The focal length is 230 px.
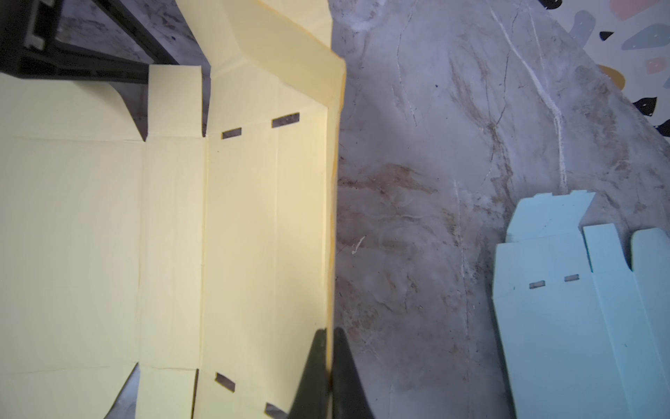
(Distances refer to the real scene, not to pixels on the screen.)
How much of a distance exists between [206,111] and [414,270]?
20.6cm

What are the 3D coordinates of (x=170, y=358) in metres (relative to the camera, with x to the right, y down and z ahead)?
(-0.102, 0.091, 0.151)

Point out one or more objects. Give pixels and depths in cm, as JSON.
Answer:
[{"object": "yellow sheet", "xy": [236, 236], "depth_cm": 14.0}]

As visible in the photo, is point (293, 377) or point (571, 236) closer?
point (293, 377)

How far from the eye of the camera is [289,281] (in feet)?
0.381

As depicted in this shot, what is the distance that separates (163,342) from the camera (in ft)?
0.498

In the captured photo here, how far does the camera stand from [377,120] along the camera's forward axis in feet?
0.749

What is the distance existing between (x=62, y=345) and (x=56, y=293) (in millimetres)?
31

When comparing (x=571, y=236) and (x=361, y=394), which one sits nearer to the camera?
(x=361, y=394)

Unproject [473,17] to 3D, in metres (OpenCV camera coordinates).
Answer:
(0.171, -0.211, 0.280)

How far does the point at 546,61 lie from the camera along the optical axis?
29.1 cm

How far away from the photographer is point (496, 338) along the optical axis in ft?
0.694

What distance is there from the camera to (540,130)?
0.268 meters

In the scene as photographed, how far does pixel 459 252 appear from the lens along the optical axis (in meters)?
0.220

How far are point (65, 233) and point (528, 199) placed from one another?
1.186ft

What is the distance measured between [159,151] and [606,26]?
52.8cm

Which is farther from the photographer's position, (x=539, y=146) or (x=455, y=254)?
(x=539, y=146)

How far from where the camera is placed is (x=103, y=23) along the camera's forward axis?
19.4 cm
